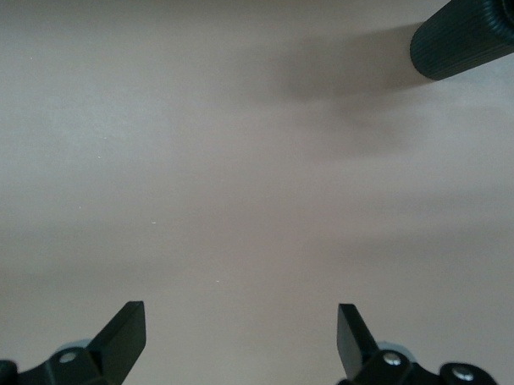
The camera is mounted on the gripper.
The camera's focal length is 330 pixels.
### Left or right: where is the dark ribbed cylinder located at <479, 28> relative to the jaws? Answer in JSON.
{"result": "right"}

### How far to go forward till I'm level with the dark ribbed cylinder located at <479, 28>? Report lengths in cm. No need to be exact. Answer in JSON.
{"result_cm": 23}

